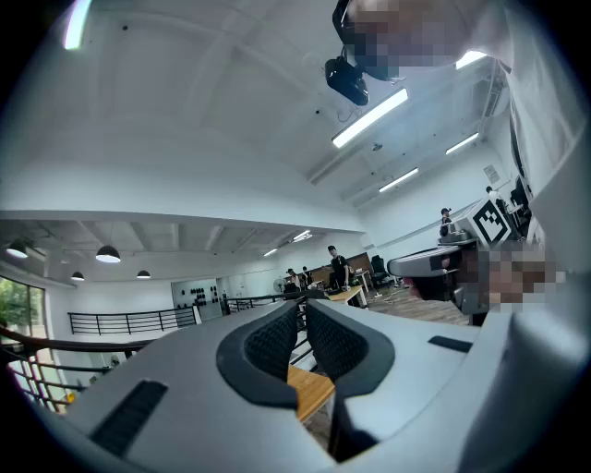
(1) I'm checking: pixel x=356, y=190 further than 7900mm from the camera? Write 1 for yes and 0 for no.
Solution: 0
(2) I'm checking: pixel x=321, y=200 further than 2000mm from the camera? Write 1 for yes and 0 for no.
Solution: 1
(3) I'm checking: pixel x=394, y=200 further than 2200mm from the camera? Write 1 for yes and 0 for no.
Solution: 1
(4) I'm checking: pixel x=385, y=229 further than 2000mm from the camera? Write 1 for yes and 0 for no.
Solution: 1
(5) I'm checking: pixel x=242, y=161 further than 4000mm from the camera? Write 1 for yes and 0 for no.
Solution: 0
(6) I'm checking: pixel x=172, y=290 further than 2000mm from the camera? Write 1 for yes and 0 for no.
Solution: 1
